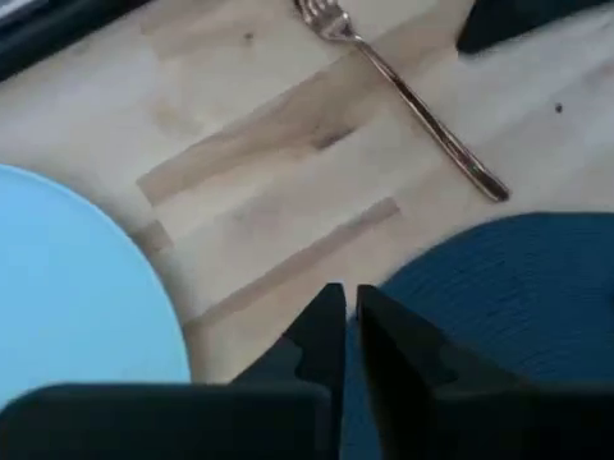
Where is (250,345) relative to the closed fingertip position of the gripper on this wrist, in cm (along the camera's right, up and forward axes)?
(-4.5, -4.5, 12.2)

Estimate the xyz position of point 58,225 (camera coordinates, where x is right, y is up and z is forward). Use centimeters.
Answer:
(-13.9, 0.2, 23.3)

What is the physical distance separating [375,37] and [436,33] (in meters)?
0.039

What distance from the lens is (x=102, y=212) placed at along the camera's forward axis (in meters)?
0.228

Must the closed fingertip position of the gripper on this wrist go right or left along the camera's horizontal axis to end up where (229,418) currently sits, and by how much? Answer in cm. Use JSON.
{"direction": "left", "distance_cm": 1.9}

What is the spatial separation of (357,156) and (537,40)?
5.47 inches

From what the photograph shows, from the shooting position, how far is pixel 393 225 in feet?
0.790

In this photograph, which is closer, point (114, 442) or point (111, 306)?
point (114, 442)

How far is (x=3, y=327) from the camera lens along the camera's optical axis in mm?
229

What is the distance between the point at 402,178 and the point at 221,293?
0.408 ft

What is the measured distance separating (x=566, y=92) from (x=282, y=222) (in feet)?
0.635

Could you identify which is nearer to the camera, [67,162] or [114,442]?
[114,442]

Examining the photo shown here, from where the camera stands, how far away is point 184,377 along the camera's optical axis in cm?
22.2

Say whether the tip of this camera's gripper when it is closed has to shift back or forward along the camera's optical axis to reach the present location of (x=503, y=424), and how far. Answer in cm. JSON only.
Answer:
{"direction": "back", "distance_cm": 7.0}

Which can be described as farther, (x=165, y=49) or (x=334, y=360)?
(x=165, y=49)

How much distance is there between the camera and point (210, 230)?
0.240 meters

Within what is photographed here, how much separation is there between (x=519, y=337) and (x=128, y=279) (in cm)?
22.3

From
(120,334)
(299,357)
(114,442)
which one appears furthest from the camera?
(120,334)

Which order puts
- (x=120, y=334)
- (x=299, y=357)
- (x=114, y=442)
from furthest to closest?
(x=120, y=334) > (x=299, y=357) > (x=114, y=442)

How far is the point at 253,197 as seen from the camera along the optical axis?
243 mm

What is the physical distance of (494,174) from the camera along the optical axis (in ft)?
0.804

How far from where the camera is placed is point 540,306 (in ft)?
0.766

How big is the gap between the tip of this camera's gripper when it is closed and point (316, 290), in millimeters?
127

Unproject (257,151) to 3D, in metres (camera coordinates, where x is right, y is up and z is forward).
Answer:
(-0.029, 0.047, 0.247)

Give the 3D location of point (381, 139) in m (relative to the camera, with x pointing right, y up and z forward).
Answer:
(0.045, 0.054, 0.248)

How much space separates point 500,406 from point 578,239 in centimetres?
24.4

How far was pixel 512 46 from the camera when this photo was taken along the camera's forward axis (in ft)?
0.840
